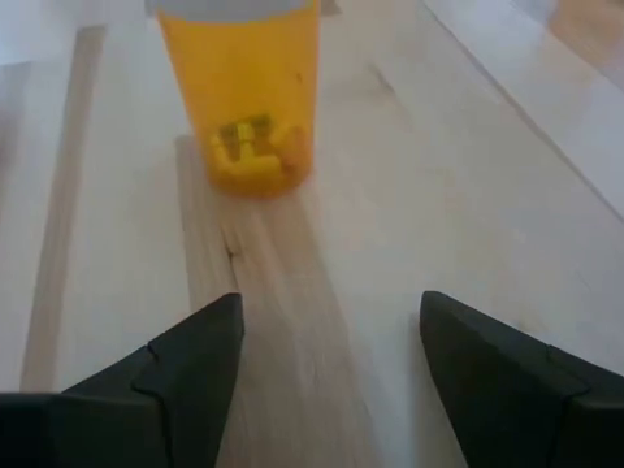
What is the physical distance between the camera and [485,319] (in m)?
0.09

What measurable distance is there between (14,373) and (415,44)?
178mm

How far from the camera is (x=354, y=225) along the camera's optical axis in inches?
4.75

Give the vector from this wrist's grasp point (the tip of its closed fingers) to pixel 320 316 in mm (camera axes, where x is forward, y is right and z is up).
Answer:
(-5, -3, -1)

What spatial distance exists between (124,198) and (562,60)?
171 mm

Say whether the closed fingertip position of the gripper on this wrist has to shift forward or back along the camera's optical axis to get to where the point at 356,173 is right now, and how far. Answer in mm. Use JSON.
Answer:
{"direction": "forward", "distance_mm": 23}

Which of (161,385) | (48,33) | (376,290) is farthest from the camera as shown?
(48,33)

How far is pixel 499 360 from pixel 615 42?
17.0cm

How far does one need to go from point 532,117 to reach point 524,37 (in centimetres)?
5.4

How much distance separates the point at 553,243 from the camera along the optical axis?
0.385ft

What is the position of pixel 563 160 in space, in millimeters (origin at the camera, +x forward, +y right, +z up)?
(136, 79, 23)

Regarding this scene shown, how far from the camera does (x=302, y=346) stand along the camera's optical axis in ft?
0.33

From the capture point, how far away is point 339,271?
112 millimetres

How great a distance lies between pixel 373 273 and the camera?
11.1 centimetres

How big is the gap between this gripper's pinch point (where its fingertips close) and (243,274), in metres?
0.03

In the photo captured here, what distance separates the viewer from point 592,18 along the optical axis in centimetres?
18.8

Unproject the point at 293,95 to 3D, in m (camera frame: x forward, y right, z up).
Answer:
(0.113, -0.005, 0.037)

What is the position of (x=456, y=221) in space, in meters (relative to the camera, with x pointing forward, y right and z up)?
(0.122, 0.041, 0.004)

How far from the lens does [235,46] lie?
9.6 cm

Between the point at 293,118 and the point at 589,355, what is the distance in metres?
0.09

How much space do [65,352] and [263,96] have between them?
0.08 meters

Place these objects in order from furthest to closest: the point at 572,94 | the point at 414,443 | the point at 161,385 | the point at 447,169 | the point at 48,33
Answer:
the point at 48,33 > the point at 572,94 > the point at 447,169 > the point at 414,443 > the point at 161,385

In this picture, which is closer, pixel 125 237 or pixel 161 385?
pixel 161 385

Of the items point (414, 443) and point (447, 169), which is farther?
point (447, 169)

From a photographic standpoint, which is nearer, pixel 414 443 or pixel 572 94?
pixel 414 443

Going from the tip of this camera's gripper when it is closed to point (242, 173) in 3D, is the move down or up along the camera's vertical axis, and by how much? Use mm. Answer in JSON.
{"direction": "up", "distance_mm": 37}

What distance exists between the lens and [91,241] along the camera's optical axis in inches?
4.64
